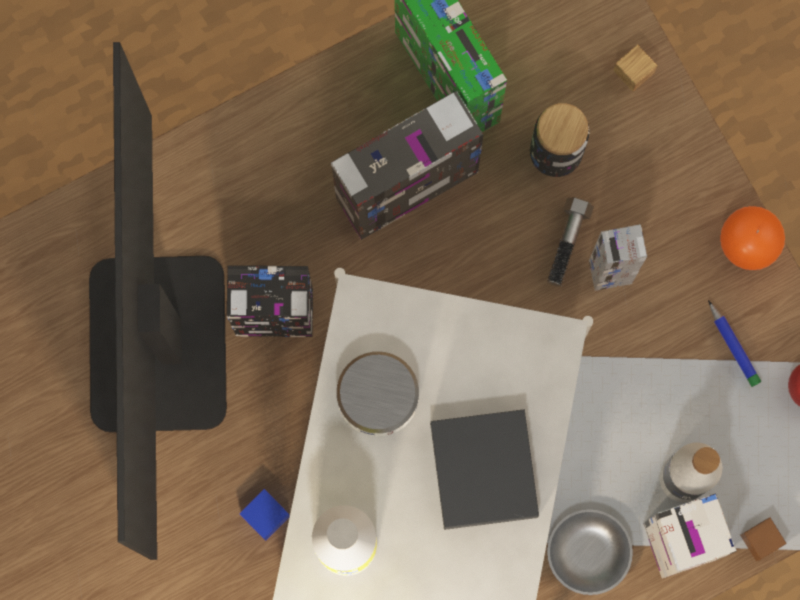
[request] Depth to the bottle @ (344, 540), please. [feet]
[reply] 7.5 feet from the camera.
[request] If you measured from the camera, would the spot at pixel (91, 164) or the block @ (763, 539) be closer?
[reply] It looks like the block @ (763, 539) is nearer.
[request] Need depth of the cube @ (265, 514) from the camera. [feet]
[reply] The depth is 9.6 feet.
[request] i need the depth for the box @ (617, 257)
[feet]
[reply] Approximately 9.2 feet.
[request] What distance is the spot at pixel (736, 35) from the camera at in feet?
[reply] Roughly 12.9 feet from the viewpoint.
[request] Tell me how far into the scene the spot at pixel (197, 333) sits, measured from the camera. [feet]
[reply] Its depth is about 9.8 feet.
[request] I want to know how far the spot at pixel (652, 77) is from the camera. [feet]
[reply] The camera is 10.0 feet from the spot at pixel (652, 77).
